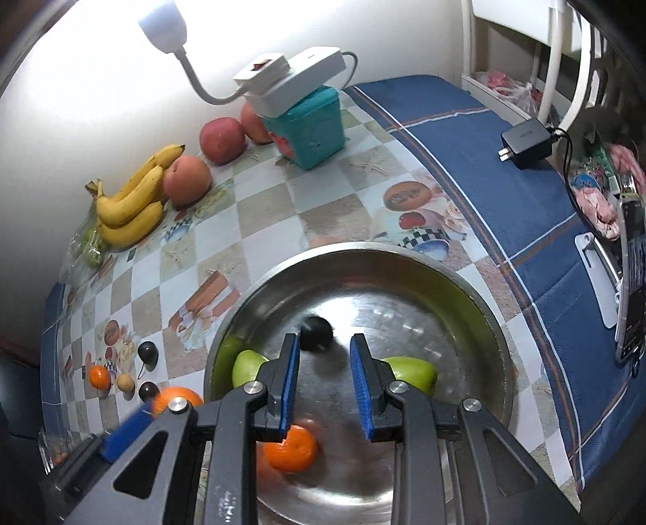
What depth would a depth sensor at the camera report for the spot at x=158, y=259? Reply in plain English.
Somewhere near 292 mm.
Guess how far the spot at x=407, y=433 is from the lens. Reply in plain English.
I'd say 58 mm.
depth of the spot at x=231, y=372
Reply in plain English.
About 188 mm.
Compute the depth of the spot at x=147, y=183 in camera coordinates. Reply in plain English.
Roughly 284 mm.
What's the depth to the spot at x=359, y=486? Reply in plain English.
Somewhere near 145 mm.
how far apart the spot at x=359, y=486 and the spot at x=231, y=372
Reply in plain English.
Close to 144 mm.
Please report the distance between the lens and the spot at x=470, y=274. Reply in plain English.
Estimated at 190 mm.
